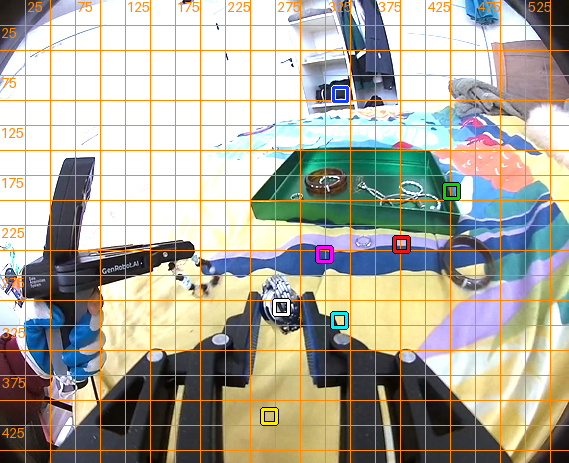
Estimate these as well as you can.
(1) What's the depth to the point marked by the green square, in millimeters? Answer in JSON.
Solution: {"value_mm": 257}
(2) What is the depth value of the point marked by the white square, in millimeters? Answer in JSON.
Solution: {"value_mm": 112}
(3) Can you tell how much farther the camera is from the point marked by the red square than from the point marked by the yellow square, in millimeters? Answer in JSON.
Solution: {"value_mm": 101}
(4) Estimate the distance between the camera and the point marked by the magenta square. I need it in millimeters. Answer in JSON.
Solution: {"value_mm": 256}
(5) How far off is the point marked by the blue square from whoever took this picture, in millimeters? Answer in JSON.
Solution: {"value_mm": 1379}
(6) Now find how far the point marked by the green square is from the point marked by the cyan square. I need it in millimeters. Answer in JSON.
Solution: {"value_mm": 267}
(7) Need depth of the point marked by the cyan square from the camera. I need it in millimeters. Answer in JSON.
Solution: {"value_mm": 188}
